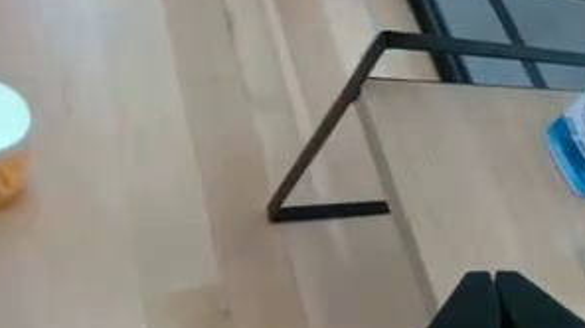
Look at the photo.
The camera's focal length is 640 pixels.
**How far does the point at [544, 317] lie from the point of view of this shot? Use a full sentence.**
The camera's distance to the point at [544, 317] comes out to 0.084 metres.

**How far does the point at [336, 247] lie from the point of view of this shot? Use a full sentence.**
The camera's distance to the point at [336, 247] comes out to 0.455 metres.

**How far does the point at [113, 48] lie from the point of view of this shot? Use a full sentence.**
The camera's distance to the point at [113, 48] comes out to 0.491 metres.

